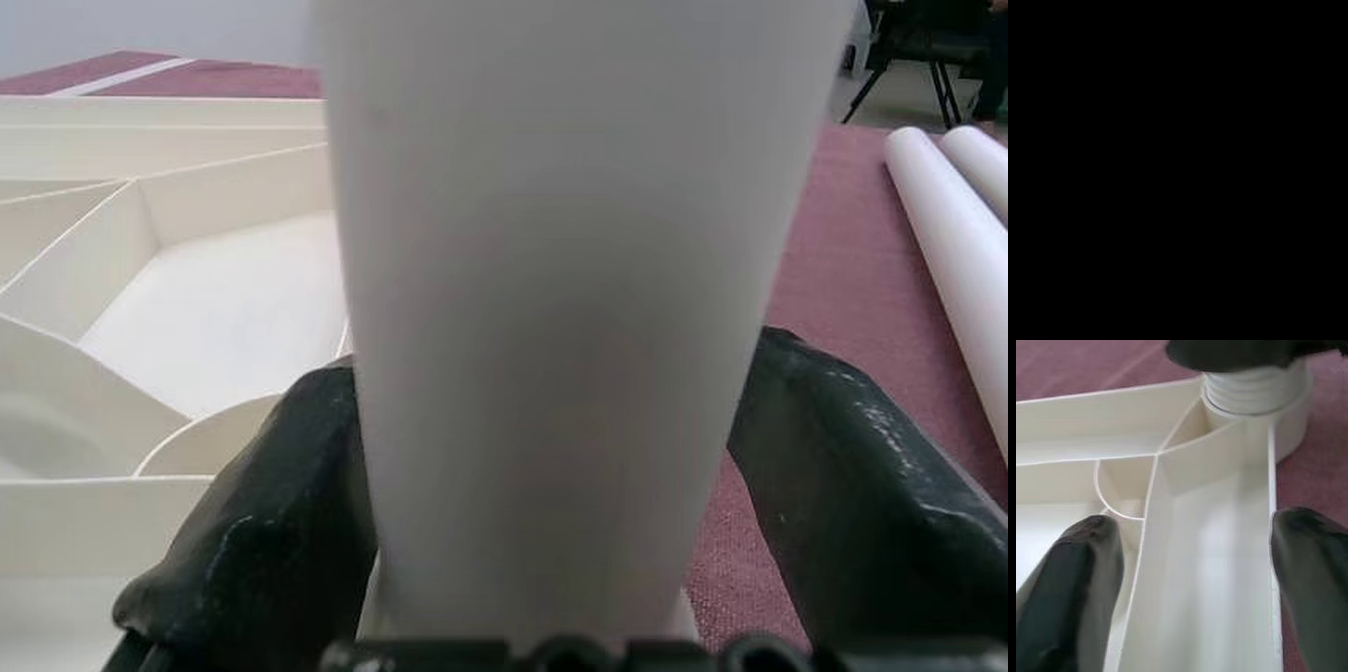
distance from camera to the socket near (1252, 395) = 0.191 meters
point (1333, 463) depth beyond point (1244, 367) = 0.037 meters
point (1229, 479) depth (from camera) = 0.213 meters
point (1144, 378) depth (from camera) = 0.296 meters
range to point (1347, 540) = 0.076 meters
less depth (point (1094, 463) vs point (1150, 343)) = point (1094, 463)
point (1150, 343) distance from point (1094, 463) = 0.171 meters
